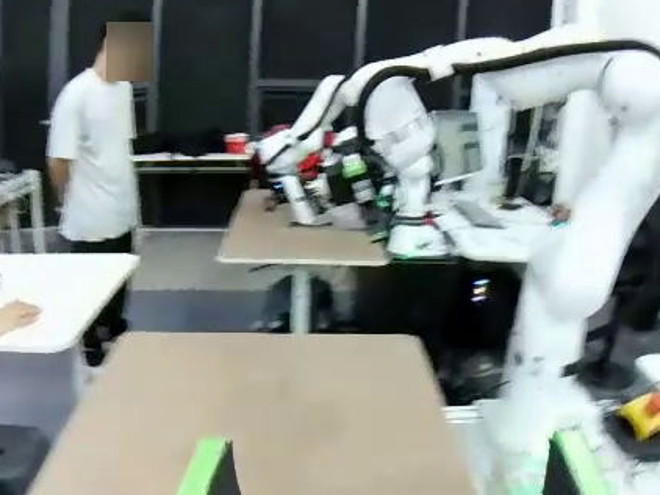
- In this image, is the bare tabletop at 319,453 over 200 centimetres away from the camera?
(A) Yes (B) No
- (B) No
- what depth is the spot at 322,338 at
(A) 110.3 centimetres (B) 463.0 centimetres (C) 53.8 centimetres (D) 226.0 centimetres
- (A) 110.3 centimetres
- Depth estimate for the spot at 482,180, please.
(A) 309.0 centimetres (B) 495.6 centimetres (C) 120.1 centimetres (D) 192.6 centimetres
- (A) 309.0 centimetres
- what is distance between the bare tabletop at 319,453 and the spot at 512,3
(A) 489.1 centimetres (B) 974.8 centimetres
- (A) 489.1 centimetres
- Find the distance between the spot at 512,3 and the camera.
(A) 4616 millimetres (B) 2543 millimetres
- (A) 4616 millimetres
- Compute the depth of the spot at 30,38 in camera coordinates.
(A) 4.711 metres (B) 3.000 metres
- (A) 4.711 metres
